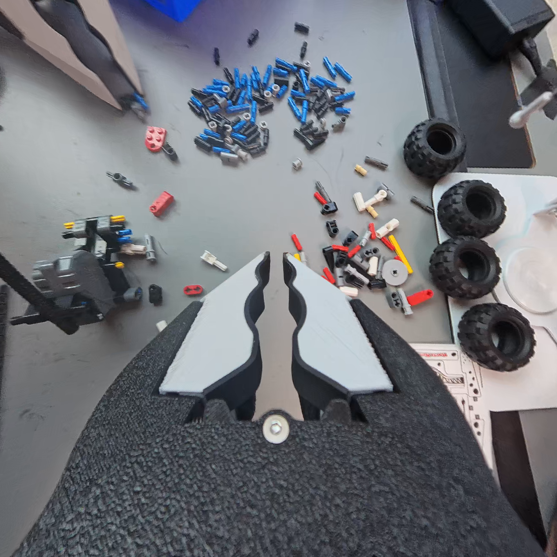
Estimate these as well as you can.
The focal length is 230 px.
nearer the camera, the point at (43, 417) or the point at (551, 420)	The point at (43, 417).
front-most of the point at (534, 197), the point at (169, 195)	The point at (169, 195).
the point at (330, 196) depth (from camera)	23.0 centimeters.
